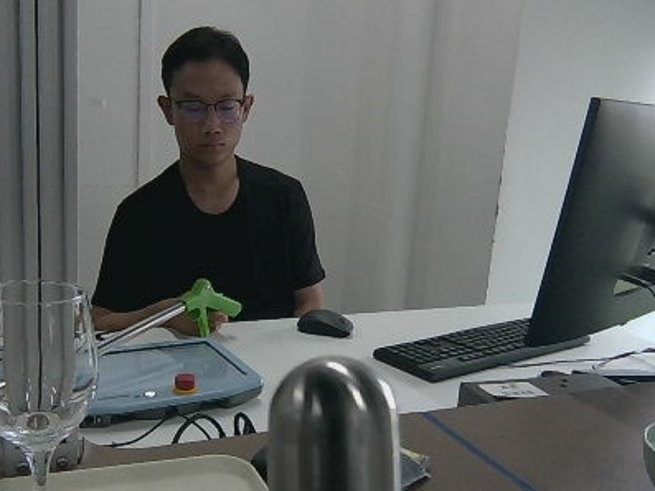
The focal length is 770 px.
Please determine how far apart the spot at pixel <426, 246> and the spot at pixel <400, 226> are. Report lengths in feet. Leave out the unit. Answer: 0.4
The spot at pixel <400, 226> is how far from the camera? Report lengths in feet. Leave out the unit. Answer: 8.9
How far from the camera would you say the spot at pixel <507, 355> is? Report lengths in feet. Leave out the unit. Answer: 4.4
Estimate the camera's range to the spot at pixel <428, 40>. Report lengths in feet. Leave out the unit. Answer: 8.5
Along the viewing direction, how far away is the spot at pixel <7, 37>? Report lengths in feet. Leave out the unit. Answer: 1.9
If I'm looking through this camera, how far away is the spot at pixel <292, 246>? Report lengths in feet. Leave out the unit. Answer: 5.7
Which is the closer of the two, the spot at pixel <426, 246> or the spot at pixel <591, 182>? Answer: spot at pixel <591, 182>
